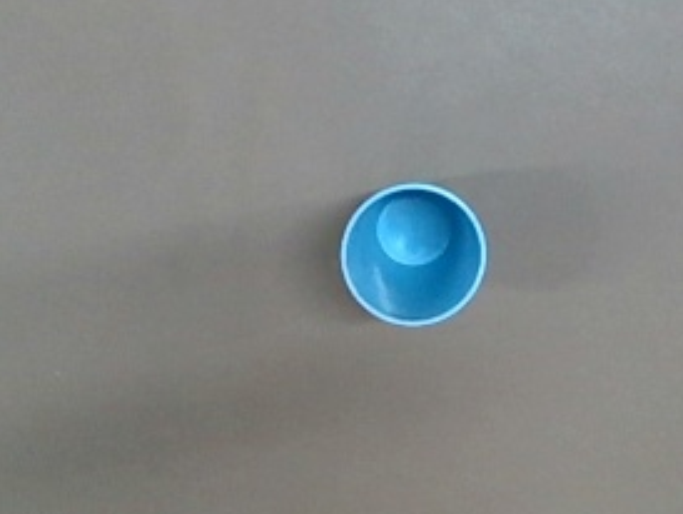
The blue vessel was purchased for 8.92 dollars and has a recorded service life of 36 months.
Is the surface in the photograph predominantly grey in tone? Yes, the surface is predominantly grey.
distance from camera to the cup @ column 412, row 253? About 62.4 cm
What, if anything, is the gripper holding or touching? No gripper is visible in the photograph, and nothing can be seen being held or touched.
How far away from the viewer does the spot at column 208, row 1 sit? About 60.4 cm
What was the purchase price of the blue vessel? The purchase price of the blue vessel was 8.92 dollars.
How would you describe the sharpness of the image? The image is somewhat soft and lacks fine detail.
